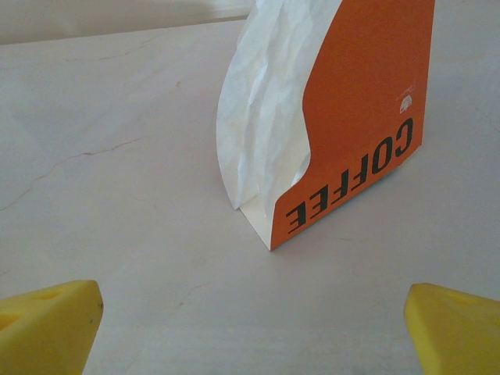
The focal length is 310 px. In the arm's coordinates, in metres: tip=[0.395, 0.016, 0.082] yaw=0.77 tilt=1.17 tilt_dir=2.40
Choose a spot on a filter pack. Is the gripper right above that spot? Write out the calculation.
Filter pack: at (359, 117)
Spot straight below the gripper: (270, 349)
Gap right in the picture ≈ 0.052 m
Gap up in the picture ≈ 0.088 m
Picture right, in the arm's axes = (cos(yaw), sin(yaw)) = (cos(0.77), sin(0.77)) = (0.718, 0.696)
Picture up, in the arm's axes = (-sin(yaw), cos(yaw)) = (-0.696, 0.718)
Move = gap right · picture right + gap up · picture up = 0.052 · (0.718, 0.696) + 0.088 · (-0.696, 0.718) = (-0.024, 0.099) m
Target = tip + move = (0.395, 0.016) + (-0.024, 0.099) = (0.371, 0.115) m
Length of the move = √((-0.024)² + 0.099²) = 0.102 m
Lined up (within 0.02 m)? 0.102 ≥ 0.02, so no
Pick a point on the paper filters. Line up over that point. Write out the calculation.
Paper filters: at (262, 101)
Spot straight below the gripper: (270, 349)
Gap right in the picture ≈ 0.006 m, after correcting for the viewing angle (in raw pixels, the point is left of the landing spot)
Gap up in the picture ≈ 0.093 m
Picture right, in the arm's axes = (cos(yaw), sin(yaw)) = (cos(0.77), sin(0.77)) = (0.718, 0.696)
Picture up, in the arm's axes = (-sin(yaw), cos(yaw)) = (-0.696, 0.718)
Move = gap right · picture right + gap up · picture up = 0.006 · (0.718, 0.696) + 0.093 · (-0.696, 0.718) = (-0.060, 0.071) m
Target = tip + move = (0.395, 0.016) + (-0.060, 0.071) = (0.335, 0.087) m
Length of the move = √((-0.060)² + 0.071²) = 0.093 m
Lined up before the move (within 0.02 m)? 0.093 ≥ 0.02, so no
